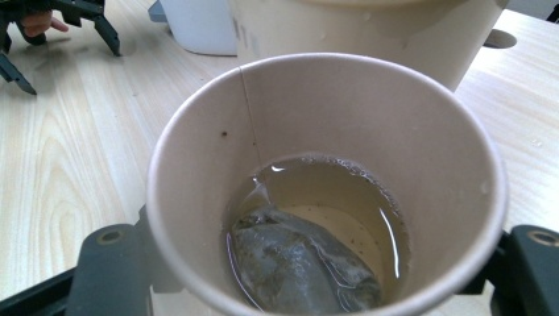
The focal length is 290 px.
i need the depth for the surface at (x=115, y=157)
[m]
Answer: 0.229m, roughly.
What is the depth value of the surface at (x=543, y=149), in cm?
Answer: It's 21.3cm away.
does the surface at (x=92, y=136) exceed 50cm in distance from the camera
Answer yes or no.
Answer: no
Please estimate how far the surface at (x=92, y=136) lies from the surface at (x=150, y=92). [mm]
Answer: Straight line: 69mm.
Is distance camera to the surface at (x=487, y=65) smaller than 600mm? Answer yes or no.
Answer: yes
